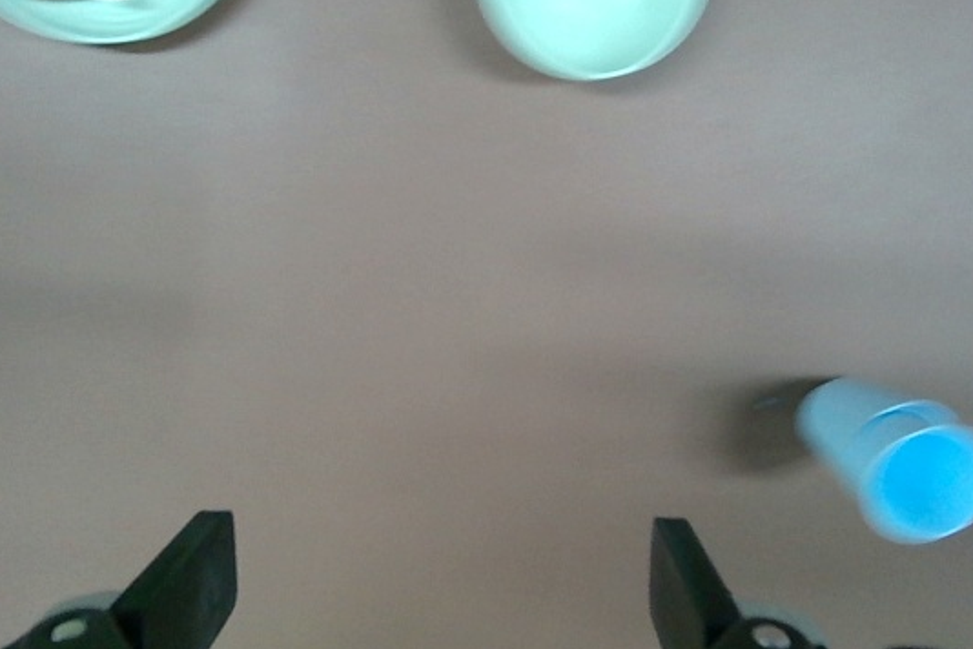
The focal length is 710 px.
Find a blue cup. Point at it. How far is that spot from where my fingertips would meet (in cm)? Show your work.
Where the fingertips would meet: at (444, 555), depth ≈ 16.4 cm
Blue cup: at (926, 473), depth ≈ 45.9 cm
Ahead = object depth - fingertip depth = 45.9 - 16.4 = 29.5 cm
Right of the fingertips ≈ 29.7 cm
Down from the fingertips ≈ 5.9 cm
Total distance = sqrt(ahead^2 + right^2 + down^2) = sqrt(29.5^2 + 29.7^2 + 5.9^2) = 42.3 cm
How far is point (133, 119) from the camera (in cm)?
47.5
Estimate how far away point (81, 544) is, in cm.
53.5
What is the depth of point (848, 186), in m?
0.516
